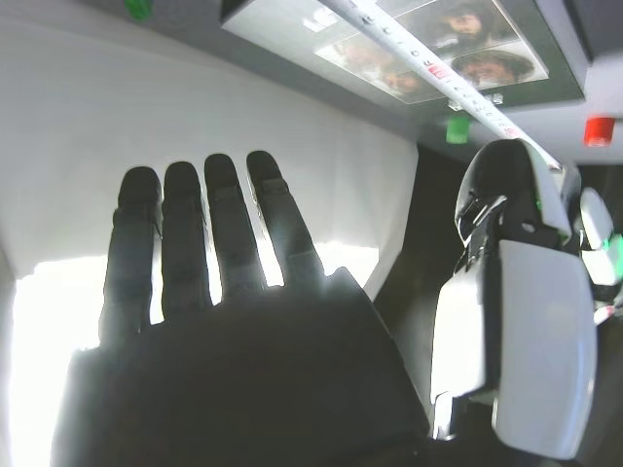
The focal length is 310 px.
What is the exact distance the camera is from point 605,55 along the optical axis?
21.9 centimetres

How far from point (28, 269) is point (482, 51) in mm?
384

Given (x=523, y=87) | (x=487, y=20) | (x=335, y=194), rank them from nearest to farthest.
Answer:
(x=487, y=20) < (x=523, y=87) < (x=335, y=194)

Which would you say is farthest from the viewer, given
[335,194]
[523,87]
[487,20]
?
[335,194]

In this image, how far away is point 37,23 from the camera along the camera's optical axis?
211 millimetres

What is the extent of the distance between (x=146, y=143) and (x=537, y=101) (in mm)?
340

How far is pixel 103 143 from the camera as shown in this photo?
0.264 m

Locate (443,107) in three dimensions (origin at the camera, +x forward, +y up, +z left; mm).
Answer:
(278, 130, -119)

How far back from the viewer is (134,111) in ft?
0.884

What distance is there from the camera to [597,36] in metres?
0.203

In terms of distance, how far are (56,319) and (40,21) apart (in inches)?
9.53

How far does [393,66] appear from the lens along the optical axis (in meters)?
0.219

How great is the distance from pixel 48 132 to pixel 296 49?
208 millimetres

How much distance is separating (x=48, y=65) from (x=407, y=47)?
0.871 ft

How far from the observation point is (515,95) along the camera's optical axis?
0.239 meters

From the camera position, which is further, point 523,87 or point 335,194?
point 335,194

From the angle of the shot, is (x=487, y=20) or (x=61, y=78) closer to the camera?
(x=487, y=20)

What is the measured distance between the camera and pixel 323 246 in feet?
1.402

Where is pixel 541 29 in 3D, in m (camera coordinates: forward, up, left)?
(0.161, 0.121, -0.126)

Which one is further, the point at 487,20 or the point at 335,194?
the point at 335,194

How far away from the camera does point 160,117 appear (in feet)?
0.927

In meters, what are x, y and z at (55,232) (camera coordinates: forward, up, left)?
(0.261, 0.016, 0.223)

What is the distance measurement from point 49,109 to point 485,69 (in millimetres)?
330
